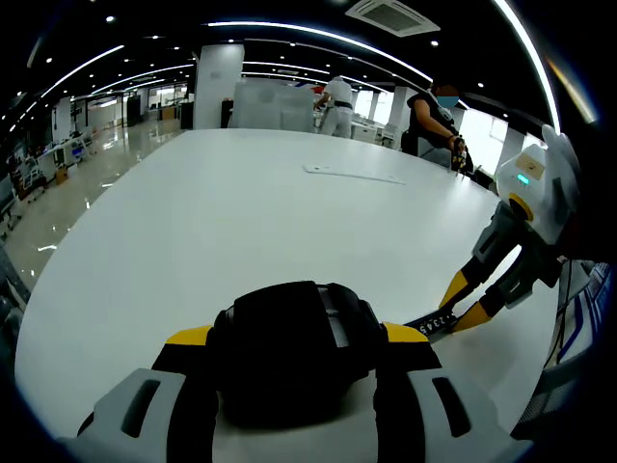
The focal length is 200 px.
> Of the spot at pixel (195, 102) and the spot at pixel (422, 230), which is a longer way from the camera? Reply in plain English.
That's the spot at pixel (195, 102).
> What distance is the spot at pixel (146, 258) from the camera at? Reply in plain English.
It's roughly 183 mm from the lens.
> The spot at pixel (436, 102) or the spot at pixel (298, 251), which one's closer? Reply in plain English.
Looks like the spot at pixel (298, 251).
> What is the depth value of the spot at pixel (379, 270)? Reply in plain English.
Estimated at 231 mm.
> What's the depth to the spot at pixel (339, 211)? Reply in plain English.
Around 332 mm.
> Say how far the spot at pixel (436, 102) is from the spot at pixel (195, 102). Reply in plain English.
Approximately 4461 mm.
